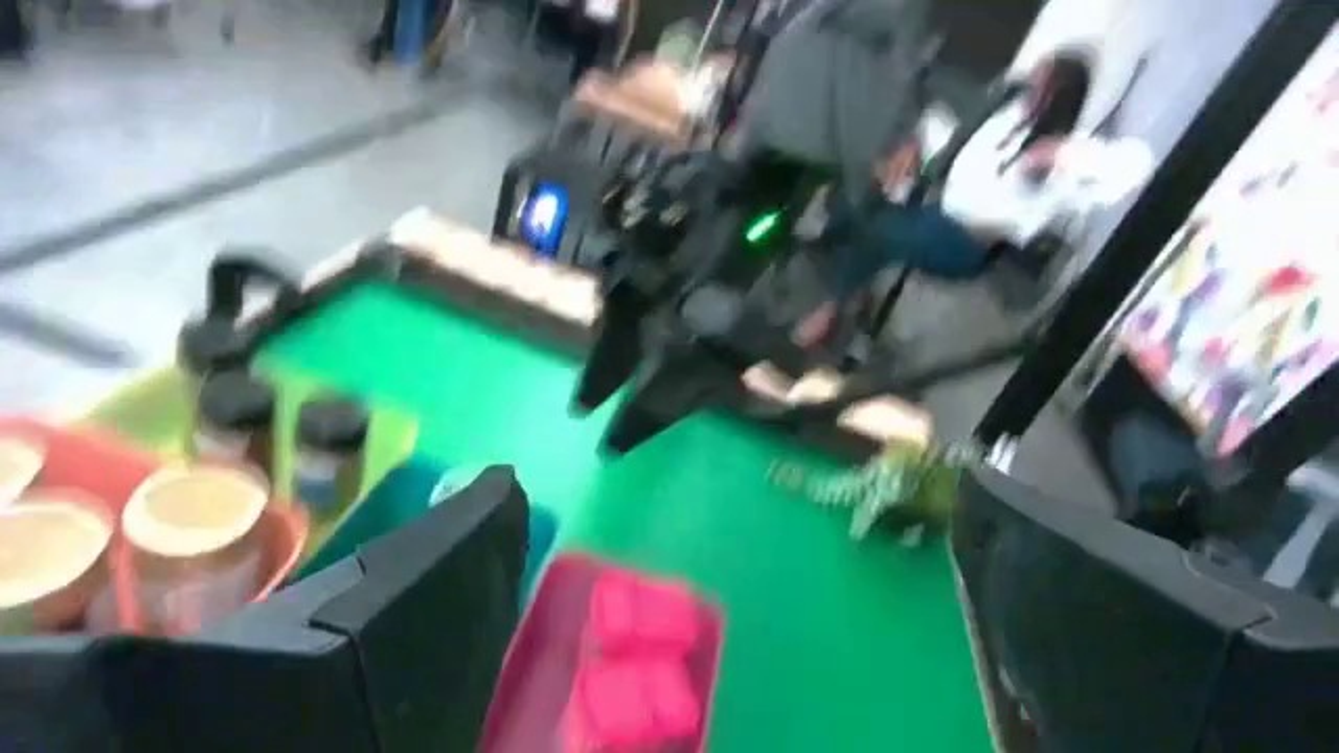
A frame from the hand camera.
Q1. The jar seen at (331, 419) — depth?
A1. The depth is 43.9 cm.

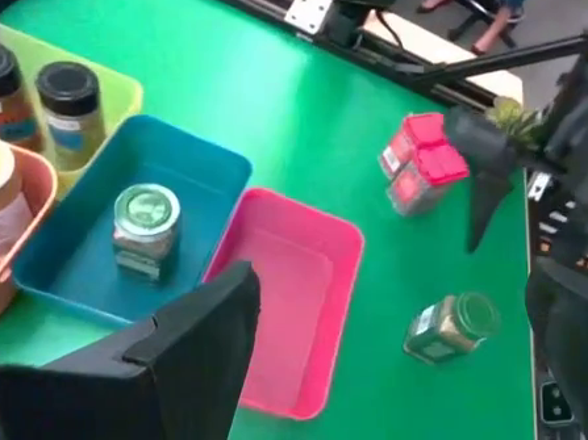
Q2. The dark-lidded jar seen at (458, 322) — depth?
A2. The depth is 37.6 cm.

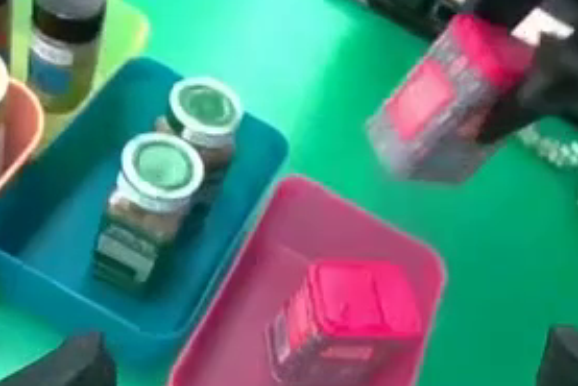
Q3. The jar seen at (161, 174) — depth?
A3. The depth is 36.2 cm.

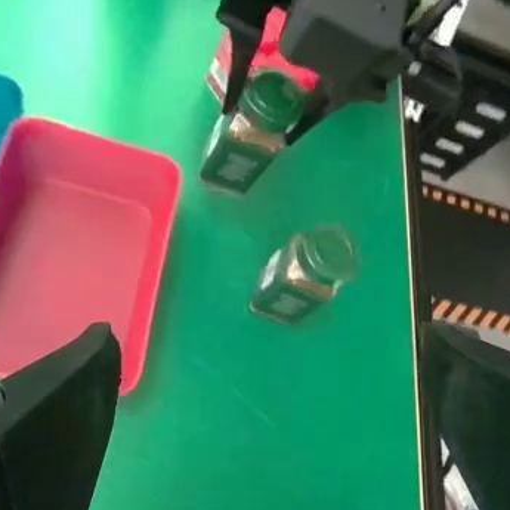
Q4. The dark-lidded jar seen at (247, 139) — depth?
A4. The depth is 32.1 cm.

